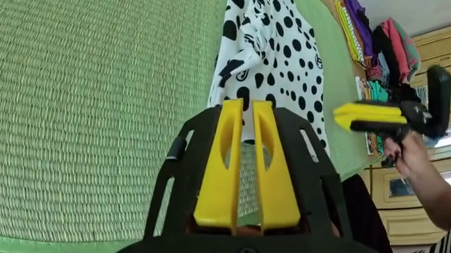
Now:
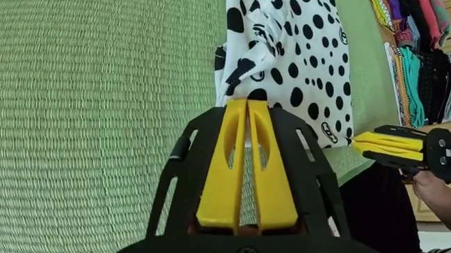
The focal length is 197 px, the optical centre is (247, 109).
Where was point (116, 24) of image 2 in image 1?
[144, 25]
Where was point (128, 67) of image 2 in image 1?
[151, 63]
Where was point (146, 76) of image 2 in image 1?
[165, 74]
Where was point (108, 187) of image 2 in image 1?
[121, 166]
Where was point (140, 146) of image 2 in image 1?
[154, 132]
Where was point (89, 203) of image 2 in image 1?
[100, 181]
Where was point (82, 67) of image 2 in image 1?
[111, 56]
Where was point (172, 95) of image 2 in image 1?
[184, 94]
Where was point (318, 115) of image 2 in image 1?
hidden
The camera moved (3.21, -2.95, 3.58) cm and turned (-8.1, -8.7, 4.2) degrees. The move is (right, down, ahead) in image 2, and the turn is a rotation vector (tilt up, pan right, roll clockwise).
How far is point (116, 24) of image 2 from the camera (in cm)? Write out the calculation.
Match in image 1: (144, 25)
Lens distortion: too large to triangulate
Depth by eye: about 15.2 cm
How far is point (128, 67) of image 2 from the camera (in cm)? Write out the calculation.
Match in image 1: (151, 63)
Lens distortion: too large to triangulate
Depth by eye: about 15.6 cm
